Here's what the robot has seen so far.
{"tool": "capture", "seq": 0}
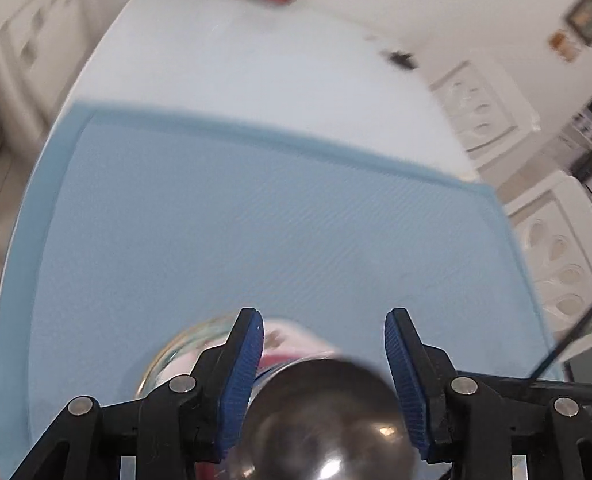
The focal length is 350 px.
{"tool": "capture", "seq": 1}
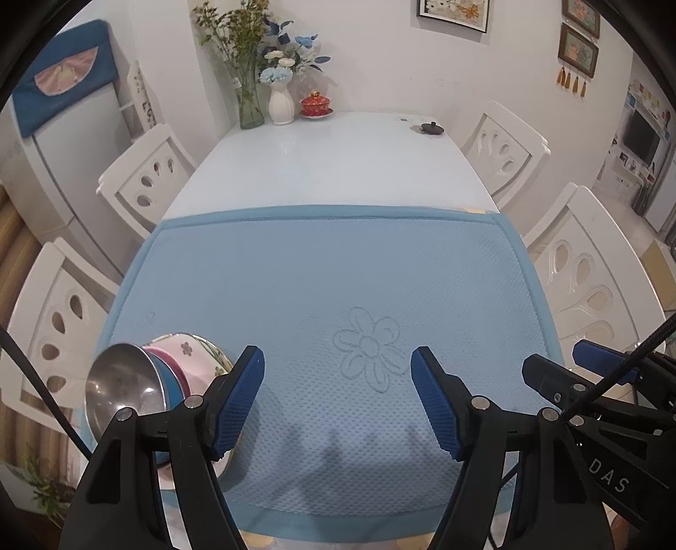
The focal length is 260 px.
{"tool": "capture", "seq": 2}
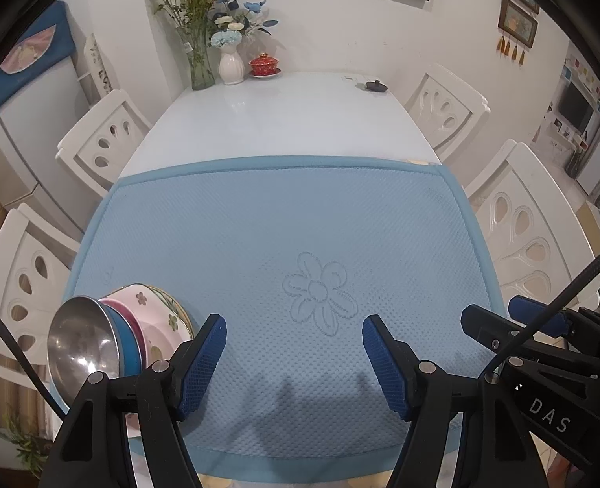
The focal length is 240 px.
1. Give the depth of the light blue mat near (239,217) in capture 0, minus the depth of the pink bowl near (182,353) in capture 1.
11 cm
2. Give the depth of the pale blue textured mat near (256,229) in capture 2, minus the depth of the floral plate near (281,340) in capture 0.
6 cm
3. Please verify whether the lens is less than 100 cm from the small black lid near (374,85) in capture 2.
yes
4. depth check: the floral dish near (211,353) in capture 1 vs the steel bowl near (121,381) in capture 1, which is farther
the floral dish
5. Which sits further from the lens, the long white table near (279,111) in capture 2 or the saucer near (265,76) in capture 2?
the saucer
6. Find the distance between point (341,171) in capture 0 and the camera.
about 47 cm
